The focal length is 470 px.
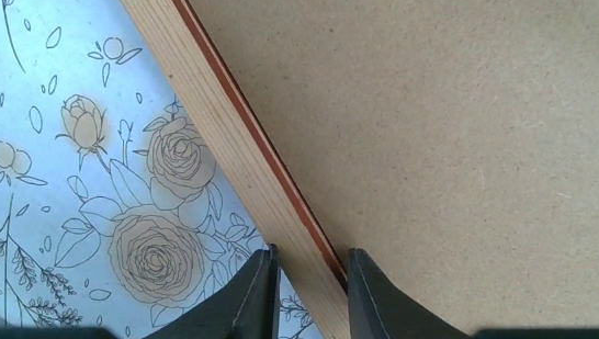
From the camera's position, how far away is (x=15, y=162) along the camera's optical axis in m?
0.185

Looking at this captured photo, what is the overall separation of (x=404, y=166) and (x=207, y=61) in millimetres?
65

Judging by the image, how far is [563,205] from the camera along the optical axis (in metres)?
0.133

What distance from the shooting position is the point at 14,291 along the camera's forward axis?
0.196 metres

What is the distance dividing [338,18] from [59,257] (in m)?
0.141

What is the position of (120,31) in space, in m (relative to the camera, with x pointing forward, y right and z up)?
(0.166, -0.061, 0.047)

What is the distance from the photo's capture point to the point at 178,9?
13.5 centimetres

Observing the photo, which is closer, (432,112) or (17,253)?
(432,112)

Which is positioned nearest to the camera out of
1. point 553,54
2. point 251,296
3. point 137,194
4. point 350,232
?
point 251,296

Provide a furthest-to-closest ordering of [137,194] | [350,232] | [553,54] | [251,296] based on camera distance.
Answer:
[137,194], [350,232], [553,54], [251,296]

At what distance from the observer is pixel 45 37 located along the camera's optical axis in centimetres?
17.3

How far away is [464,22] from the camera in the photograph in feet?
0.433

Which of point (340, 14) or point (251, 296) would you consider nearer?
point (251, 296)

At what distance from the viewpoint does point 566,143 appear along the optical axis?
13.0 cm

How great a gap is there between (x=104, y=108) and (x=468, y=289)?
0.139 metres

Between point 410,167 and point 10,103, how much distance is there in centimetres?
14.9

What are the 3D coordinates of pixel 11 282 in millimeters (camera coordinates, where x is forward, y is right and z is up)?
(196, -118, -47)

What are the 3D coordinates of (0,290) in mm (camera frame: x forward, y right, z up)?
(198, -124, -50)

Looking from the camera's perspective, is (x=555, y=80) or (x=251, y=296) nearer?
(x=251, y=296)

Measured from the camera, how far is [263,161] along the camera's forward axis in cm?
14.0

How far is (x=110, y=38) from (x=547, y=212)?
153mm

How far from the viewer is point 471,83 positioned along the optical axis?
0.134 m

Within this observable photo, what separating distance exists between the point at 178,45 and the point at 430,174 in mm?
82
